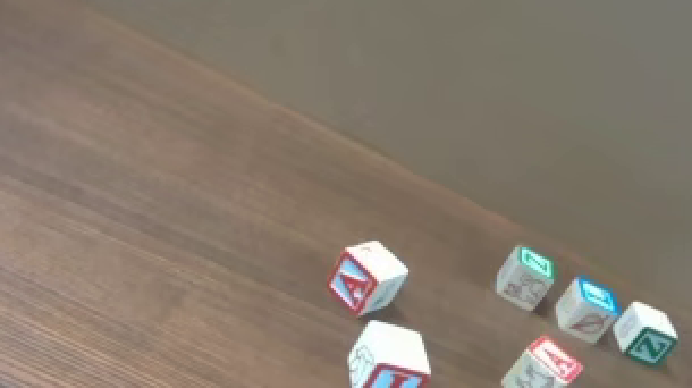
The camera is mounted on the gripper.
### In 'from the camera, the green-faced cube at pixel (645, 334) is on the ___ of the red-numbered cube at pixel (368, 275)', which option is incorrect, left or right?
left

### If the red-numbered cube at pixel (368, 275) were turned to face the green-faced cube at pixel (645, 334), would it be facing to the right or left in the photo?
right

